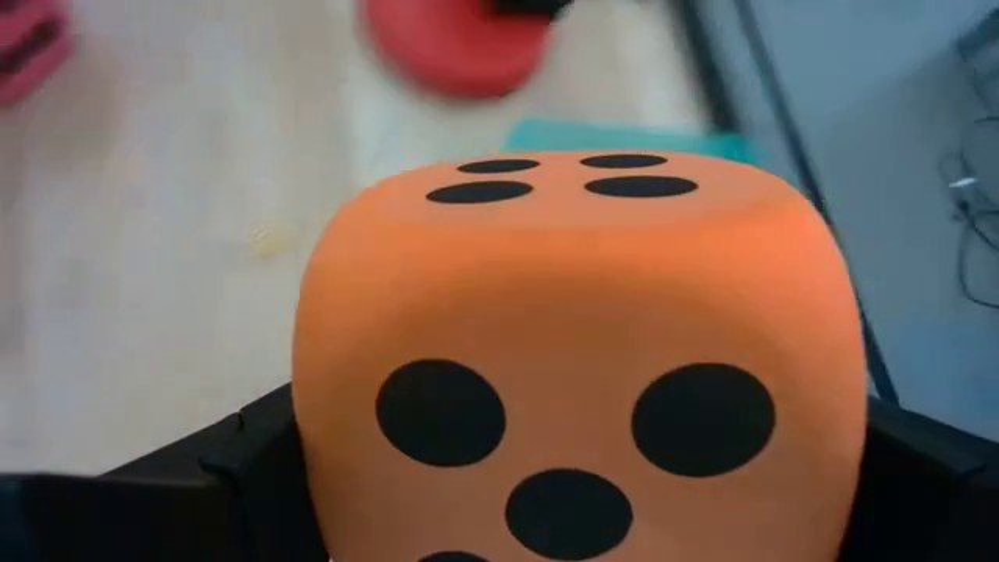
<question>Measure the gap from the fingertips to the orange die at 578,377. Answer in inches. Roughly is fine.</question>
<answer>Looks like 2in.</answer>
